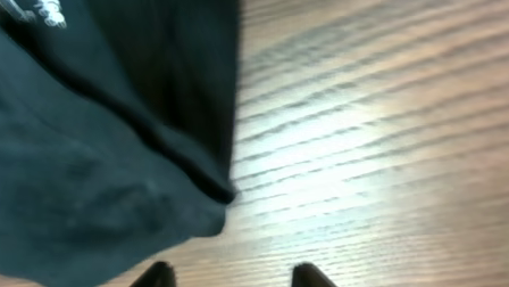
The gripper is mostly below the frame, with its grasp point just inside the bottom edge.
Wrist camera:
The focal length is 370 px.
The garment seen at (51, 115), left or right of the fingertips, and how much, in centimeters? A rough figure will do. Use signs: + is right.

-7

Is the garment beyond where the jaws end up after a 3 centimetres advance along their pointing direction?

yes

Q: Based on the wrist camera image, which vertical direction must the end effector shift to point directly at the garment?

up

